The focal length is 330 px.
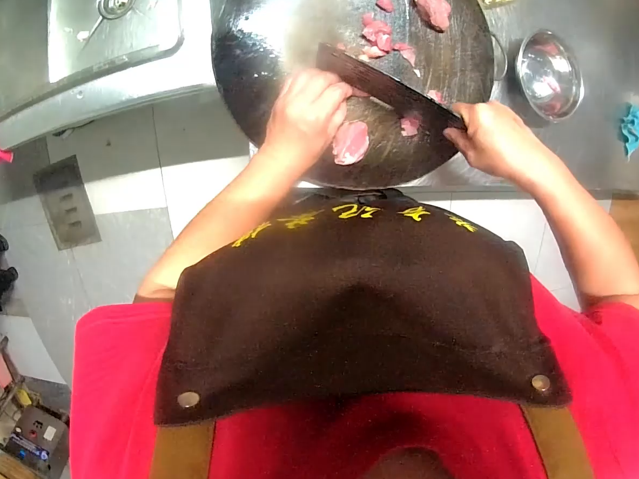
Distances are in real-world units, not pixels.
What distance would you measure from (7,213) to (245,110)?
171.7 cm

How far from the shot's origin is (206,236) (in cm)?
31.3

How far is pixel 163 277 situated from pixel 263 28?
1.014ft

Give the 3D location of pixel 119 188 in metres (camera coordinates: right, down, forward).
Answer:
(-0.836, -0.219, 1.202)

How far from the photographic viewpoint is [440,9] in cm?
32.1

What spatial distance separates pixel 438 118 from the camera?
397 millimetres

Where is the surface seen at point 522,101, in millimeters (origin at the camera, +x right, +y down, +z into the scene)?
(342, -230, 444)

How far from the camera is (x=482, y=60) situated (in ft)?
1.21

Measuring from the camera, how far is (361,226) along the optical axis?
0.773 feet

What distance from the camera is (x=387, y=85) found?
14.79 inches

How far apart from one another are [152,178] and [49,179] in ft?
1.91

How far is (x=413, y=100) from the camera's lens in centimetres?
38.6

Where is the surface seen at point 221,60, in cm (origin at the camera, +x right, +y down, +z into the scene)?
(-11.7, -22.2, 35.4)

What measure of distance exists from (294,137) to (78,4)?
2.422ft

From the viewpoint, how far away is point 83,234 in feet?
4.17

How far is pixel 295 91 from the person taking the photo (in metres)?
0.34
